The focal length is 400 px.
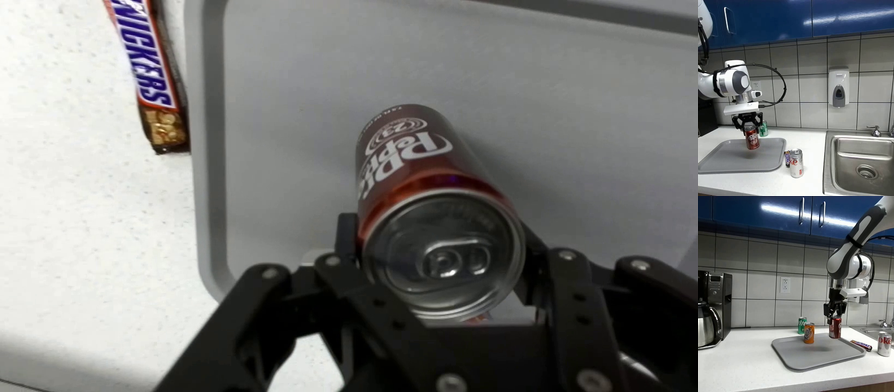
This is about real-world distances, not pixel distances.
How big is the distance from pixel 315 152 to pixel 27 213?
0.848 ft

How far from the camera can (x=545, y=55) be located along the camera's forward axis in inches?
10.30

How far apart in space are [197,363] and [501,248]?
10.1 cm

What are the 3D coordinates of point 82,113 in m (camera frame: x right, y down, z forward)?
(-0.202, -0.059, 0.298)

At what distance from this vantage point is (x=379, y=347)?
0.08 metres

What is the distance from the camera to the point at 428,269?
0.14 m

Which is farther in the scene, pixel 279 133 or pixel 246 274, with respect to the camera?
pixel 279 133

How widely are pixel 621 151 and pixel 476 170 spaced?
208mm

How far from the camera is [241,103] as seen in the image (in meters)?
0.29

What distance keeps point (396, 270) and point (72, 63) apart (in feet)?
0.92

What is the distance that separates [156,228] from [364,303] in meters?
0.30

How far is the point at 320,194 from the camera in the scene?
317mm

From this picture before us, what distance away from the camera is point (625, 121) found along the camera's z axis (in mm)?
278

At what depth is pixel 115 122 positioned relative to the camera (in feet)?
0.99

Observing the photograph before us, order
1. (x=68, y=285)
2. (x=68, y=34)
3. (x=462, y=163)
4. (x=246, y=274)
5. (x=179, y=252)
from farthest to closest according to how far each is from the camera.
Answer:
(x=68, y=285) → (x=179, y=252) → (x=68, y=34) → (x=462, y=163) → (x=246, y=274)

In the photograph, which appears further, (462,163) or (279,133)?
(279,133)

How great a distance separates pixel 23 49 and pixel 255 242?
21.4 centimetres

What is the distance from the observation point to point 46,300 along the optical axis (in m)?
0.39

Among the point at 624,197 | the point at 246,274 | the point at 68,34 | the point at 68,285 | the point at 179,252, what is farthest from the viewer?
the point at 68,285

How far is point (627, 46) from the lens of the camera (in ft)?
0.84

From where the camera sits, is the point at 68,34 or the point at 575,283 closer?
the point at 575,283

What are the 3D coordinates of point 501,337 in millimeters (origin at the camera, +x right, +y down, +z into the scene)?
(34, 33, 90)

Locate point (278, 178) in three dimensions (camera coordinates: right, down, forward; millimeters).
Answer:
(-59, -11, 312)
